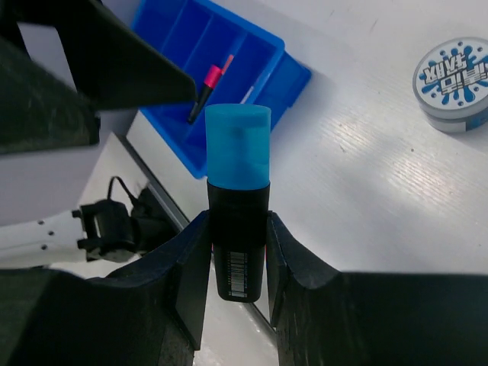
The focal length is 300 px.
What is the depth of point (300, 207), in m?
0.390
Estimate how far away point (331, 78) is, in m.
0.385
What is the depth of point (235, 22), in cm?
38.0
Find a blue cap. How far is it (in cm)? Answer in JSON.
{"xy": [238, 127], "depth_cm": 11.0}
